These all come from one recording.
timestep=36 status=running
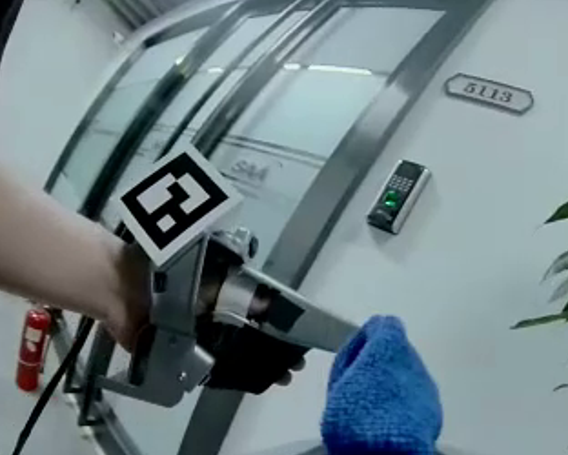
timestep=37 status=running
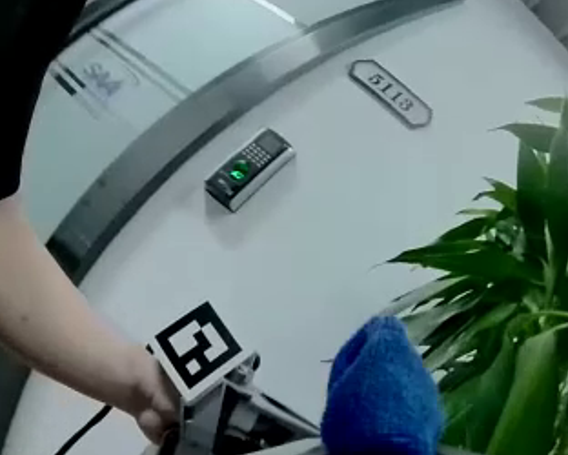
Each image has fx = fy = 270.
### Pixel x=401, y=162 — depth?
roughly 0.649 m

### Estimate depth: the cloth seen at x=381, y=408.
roughly 0.060 m

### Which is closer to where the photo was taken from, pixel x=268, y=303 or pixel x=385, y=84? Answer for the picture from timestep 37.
pixel x=268, y=303

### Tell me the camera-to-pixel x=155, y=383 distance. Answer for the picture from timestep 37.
roughly 0.201 m

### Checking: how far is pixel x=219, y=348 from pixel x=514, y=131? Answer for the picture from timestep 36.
roughly 0.807 m

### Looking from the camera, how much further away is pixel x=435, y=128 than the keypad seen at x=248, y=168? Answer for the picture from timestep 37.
roughly 0.103 m

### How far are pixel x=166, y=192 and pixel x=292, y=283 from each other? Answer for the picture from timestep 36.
roughly 0.543 m

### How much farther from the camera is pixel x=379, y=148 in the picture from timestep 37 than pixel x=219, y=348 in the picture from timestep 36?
0.482 m

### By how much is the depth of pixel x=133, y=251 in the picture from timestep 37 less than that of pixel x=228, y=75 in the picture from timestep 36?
0.930 m

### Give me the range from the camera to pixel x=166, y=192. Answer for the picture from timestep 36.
roughly 0.179 m

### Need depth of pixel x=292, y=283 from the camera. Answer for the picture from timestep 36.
roughly 0.690 m

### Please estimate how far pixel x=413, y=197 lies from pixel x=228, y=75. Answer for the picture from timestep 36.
roughly 1.296 m

